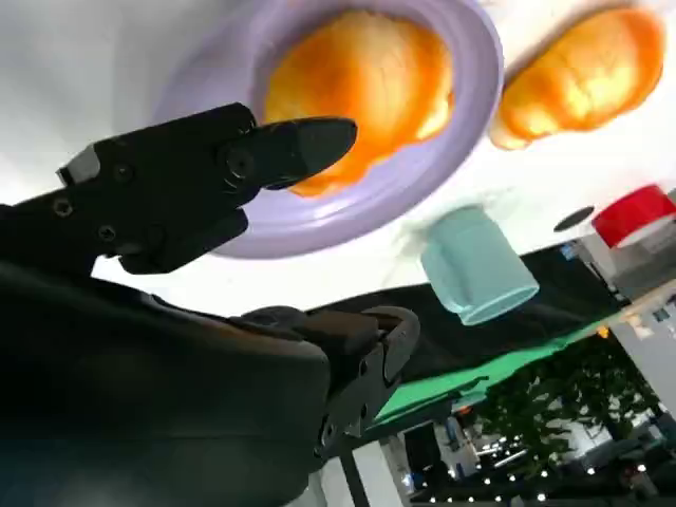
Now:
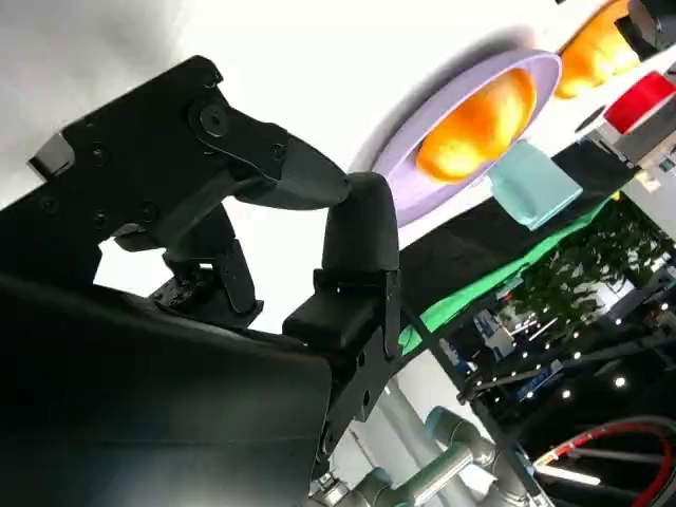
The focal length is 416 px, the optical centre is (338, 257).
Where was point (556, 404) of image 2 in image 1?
out of view
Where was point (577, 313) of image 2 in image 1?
[547, 450]
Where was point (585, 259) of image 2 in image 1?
[565, 393]
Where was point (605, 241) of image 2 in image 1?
[588, 380]
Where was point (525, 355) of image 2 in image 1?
[487, 481]
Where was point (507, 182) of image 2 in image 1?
[444, 252]
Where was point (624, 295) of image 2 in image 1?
[600, 443]
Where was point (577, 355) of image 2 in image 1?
[541, 497]
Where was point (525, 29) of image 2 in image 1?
out of view
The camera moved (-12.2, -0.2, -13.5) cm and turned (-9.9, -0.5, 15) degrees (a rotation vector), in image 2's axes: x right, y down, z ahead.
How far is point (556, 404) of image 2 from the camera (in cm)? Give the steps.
In image 1: out of view, so can't triangulate
Depth ≈ 502.1 cm
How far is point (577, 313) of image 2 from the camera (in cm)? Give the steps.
In image 1: (547, 450)
Lens distortion: small
With the camera's turn undone = (547, 450) rotated by (9.9, 0.5, -15) degrees = (573, 313)
Shift in x = 573 - 577 = -4 px, too small to triangulate
Depth ≈ 439.2 cm
